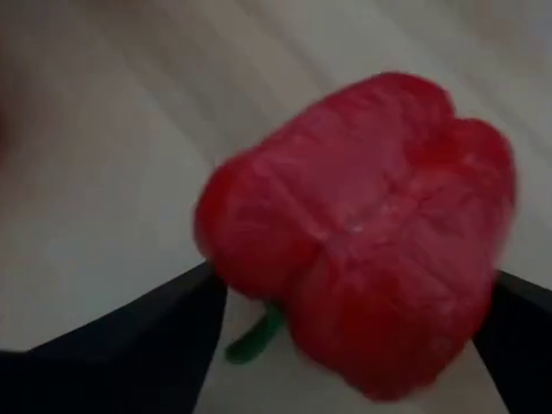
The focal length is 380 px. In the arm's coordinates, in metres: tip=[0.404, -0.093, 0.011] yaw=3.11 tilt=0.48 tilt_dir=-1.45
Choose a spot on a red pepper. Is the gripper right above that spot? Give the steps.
Red pepper: at (359, 230)
Spot straight below the gripper: (345, 274)
Gap right in the image ≈ 0.003 m
Gap up in the image ≈ 0.011 m
Image right, in the arm's axes = (cos(yaw), sin(yaw)) = (cos(3.11), sin(3.11)) = (-1.000, 0.032)
Image up, in the arm's axes = (-sin(yaw), cos(yaw)) = (-0.032, -1.000)
Move = gap right × image right + gap up × image up = 0.003 × (-1.000, 0.032) + 0.011 × (-0.032, -1.000) = (-0.003, -0.011) m
Target = tip + move = (0.404, -0.093) + (-0.003, -0.011) = (0.401, -0.104) m
Distance to move = √((-0.003)² + (-0.011)²) = 0.011 m
Lined up (within 0.02 m)? 0.011 < 0.02, so yes
